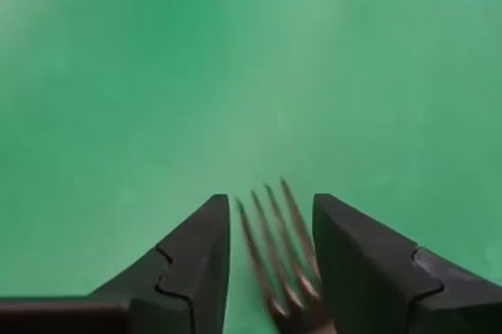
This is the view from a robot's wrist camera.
Prompt: side-to-side offset of the fork from fingertips
Answer in a sentence.
Response: Compared with the fingertips, the fork sits off to the side by 0.6in right.

Prompt: Estimate how much forward motion is left before the fingertips draw even with the fork. Answer in a sentence.
Response: Measured along the approach axis, the fingertips are short of the fork by 1.0in.

Prompt: Quick one: in the hand's frame, is the fork up or down from the tool line, and how far? Answer in a sentence.
Response: For the arm to point straight at the fork, its up/down shift in the gripper's own frame is 2.3in down.

